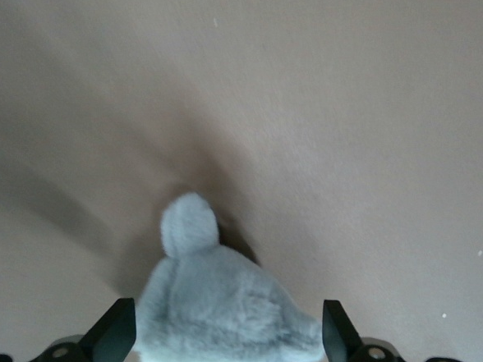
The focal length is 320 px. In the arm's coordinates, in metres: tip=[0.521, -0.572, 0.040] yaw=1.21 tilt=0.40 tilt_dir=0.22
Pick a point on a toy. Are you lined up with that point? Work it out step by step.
Toy: pixel (223, 318)
Spot straight below the gripper: (229, 317)
Gap right in the image ~ -0.004 m
Gap up in the image ~ 0.013 m
Image right, in the arm's axes = (cos(yaw), sin(yaw)) = (cos(1.21), sin(1.21)) = (0.353, 0.936)
Image up, in the arm's axes = (-sin(yaw), cos(yaw)) = (-0.936, 0.353)
Move = gap right * image right + gap up * image up = -0.004 * (0.353, 0.936) + 0.013 * (-0.936, 0.353) = (-0.014, 0.001) m
Target = tip + move = (0.521, -0.572) + (-0.014, 0.001) = (0.507, -0.571) m
Length of the move = sqrt((-0.014)**2 + 0.001**2) = 0.014 m
Lined up (within 0.02 m)? 0.014 < 0.02, so yes
